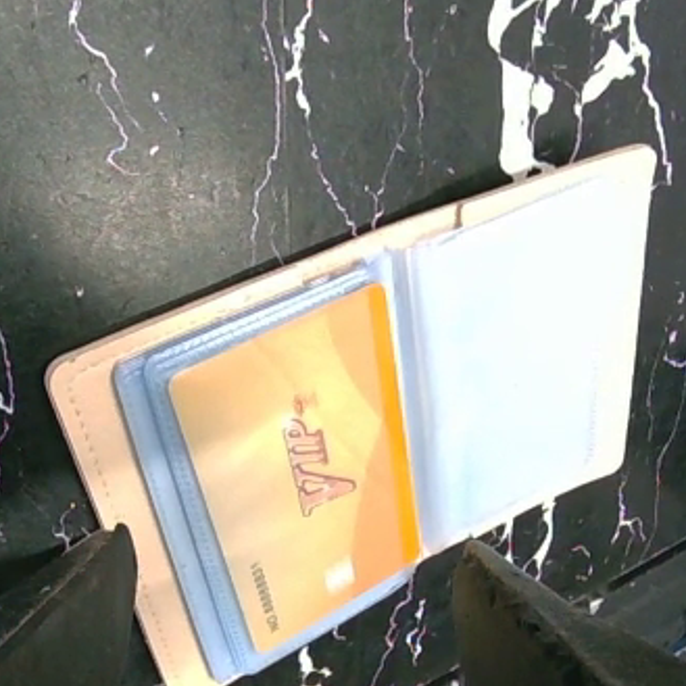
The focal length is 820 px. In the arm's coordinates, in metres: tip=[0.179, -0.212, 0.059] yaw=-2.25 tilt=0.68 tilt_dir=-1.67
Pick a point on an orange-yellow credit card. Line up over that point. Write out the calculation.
Orange-yellow credit card: pixel (288, 415)
Where the gripper would land: (196, 465)
Gap right in the image ≈ 0.023 m
Gap up in the image ≈ 0.006 m
Image right, in the arm's axes = (cos(yaw), sin(yaw)) = (cos(-2.25), sin(-2.25)) = (-0.628, -0.778)
Image up, in the arm's axes = (-sin(yaw), cos(yaw)) = (0.778, -0.628)
Move = gap right × image right + gap up × image up = 0.023 × (-0.628, -0.778) + 0.006 × (0.778, -0.628) = (-0.010, -0.022) m
New position = tip + move = (0.179, -0.212) + (-0.010, -0.022) = (0.169, -0.234) m
Distance to move = √((-0.010)² + (-0.022)²) = 0.024 m
Already lined up (within 0.02 m)? 0.024 ≥ 0.02, so no
